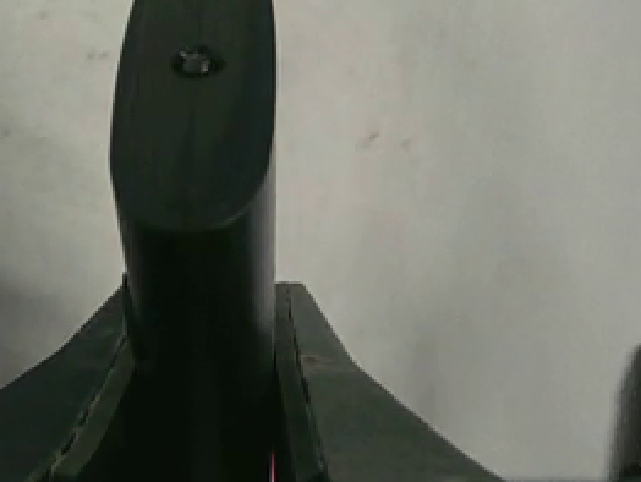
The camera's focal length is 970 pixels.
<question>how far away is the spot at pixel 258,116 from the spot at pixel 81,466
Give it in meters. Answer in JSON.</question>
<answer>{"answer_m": 0.032}</answer>
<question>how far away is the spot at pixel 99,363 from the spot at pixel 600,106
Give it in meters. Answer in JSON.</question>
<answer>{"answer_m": 0.447}</answer>
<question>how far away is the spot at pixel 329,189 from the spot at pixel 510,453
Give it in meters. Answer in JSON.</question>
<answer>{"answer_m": 0.228}</answer>
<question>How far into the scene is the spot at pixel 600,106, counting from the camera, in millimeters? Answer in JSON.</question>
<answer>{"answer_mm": 509}</answer>
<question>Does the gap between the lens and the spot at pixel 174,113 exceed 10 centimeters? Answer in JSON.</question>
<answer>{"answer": false}</answer>
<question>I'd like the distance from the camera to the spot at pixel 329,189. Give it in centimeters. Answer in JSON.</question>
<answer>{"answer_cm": 27.2}</answer>
